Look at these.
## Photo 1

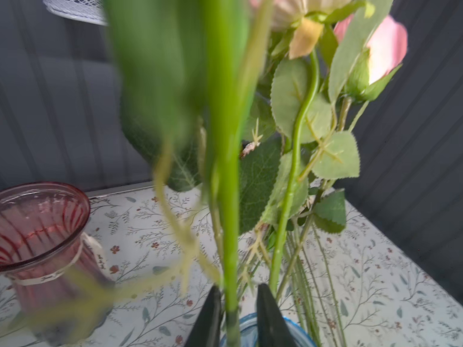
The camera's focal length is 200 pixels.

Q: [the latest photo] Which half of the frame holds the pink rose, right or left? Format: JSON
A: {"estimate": "right"}
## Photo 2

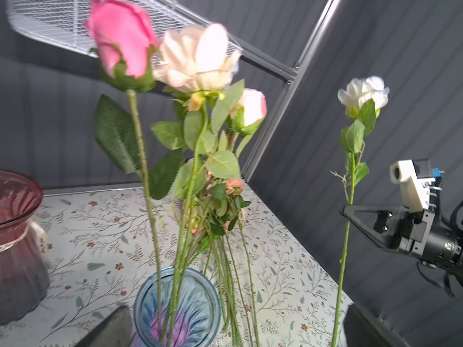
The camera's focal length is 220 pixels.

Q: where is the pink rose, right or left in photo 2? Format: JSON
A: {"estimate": "left"}
